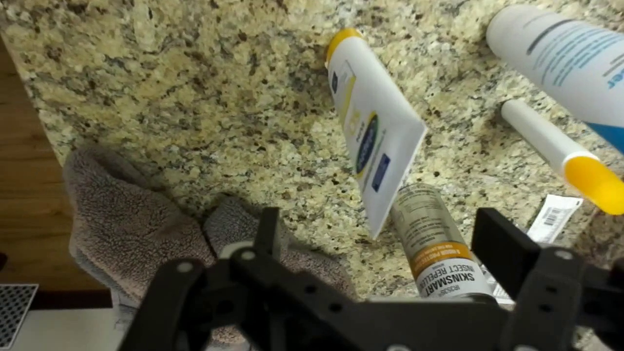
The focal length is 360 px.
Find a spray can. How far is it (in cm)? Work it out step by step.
Position in the image: (433, 243)
Endpoints: (407, 259), (460, 235)
Apparent size = √((460 - 407)² + (259 - 235)²) = 58 px
Physical size ≈ 4.9 cm
Depth = focal length · physical size / apparent size = 360 · 4.9 / 58 = 30.4 cm
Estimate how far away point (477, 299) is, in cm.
25.2
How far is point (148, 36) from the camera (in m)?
0.25
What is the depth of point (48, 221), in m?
1.41
